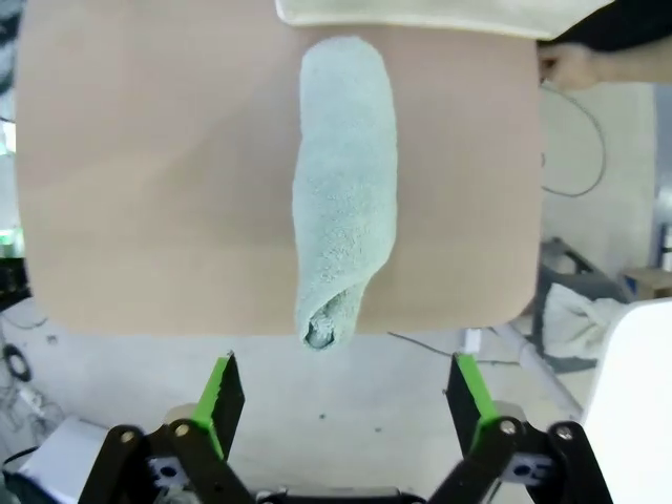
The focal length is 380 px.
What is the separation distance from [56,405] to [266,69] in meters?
2.087

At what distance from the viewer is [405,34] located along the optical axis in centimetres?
30.1

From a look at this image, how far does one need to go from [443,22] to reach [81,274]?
0.464 meters

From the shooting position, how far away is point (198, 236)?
1.169ft

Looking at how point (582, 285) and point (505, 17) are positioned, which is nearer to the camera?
point (505, 17)

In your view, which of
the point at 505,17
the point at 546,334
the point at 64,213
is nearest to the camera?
the point at 505,17

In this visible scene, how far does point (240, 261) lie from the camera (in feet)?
1.185

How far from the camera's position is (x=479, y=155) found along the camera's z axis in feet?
1.074

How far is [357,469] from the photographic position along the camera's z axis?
1.504 meters

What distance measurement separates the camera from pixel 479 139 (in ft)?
1.061

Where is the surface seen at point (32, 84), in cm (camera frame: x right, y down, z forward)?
(-36.7, -21.3, 31.5)

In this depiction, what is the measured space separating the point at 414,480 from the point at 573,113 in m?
1.649

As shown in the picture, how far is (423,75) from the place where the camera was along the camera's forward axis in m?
0.311

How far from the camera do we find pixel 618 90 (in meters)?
1.053

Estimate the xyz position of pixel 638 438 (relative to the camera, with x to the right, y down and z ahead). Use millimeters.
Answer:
(496, 291, 432)

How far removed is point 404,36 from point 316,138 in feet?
0.541

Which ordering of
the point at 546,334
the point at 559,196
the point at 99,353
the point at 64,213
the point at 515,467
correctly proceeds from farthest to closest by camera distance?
the point at 99,353
the point at 559,196
the point at 546,334
the point at 64,213
the point at 515,467

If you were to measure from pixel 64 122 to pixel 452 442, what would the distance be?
5.440 ft

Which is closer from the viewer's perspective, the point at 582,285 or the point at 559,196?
the point at 582,285

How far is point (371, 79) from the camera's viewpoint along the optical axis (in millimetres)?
260

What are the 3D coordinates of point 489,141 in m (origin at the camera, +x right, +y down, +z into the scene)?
(0.142, -0.112, 0.323)

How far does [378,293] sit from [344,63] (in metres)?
0.210
